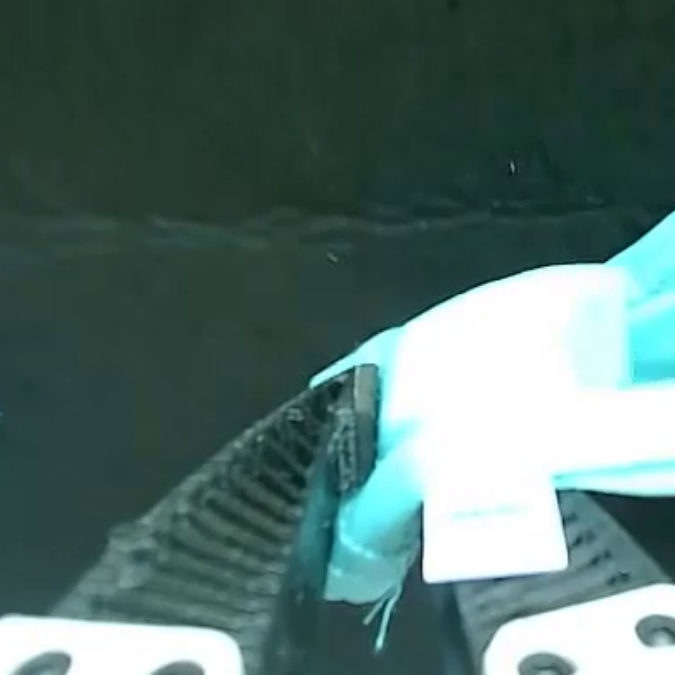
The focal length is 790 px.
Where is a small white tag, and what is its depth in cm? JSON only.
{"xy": [502, 532], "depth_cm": 9.2}
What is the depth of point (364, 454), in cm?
12.0
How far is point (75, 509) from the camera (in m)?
0.27
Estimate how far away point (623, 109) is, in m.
0.25
